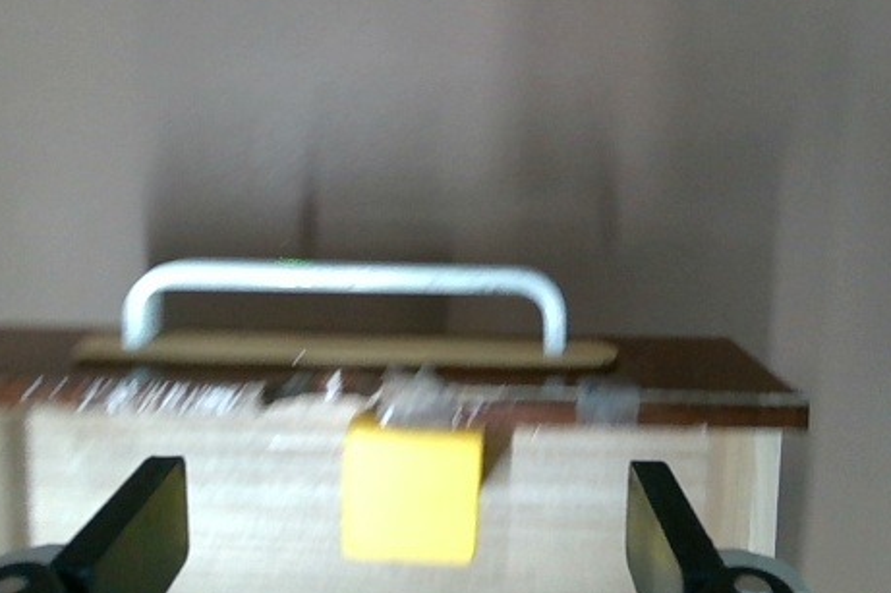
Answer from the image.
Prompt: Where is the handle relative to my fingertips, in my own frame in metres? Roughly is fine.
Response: left by 0.09 metres, up by 0.02 metres, forward by 0.13 metres

